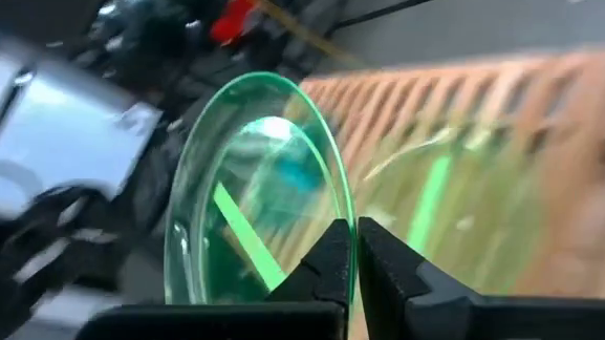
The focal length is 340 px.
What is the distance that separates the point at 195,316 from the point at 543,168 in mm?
213

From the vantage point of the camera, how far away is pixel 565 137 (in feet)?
0.605

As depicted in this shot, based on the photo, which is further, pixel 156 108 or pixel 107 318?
pixel 156 108

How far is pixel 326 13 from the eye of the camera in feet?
10.708

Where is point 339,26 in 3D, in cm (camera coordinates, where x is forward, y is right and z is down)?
(296.7, 32.4, -124.4)

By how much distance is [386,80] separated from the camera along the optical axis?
346 mm

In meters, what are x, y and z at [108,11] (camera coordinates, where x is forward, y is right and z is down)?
(2.982, -1.638, -1.344)

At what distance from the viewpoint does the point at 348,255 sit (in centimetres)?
7.8

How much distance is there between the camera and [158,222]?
3.084 ft

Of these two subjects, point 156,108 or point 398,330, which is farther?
point 156,108

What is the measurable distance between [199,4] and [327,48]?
50.35 inches

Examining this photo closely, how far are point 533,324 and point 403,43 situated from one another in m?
2.263

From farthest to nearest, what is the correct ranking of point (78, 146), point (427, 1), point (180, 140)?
point (78, 146), point (427, 1), point (180, 140)

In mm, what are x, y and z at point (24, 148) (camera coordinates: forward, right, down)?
(2684, -2099, -161)

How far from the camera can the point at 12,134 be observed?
8.702 ft

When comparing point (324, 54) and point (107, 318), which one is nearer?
point (107, 318)

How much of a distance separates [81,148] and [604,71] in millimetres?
3264

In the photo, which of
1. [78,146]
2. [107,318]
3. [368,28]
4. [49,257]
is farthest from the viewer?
[78,146]

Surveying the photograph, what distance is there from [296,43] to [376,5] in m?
0.822

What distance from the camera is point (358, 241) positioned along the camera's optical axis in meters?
0.091

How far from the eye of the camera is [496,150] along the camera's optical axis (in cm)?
20.6

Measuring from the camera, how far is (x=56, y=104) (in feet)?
8.902

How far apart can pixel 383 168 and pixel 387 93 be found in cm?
9.5
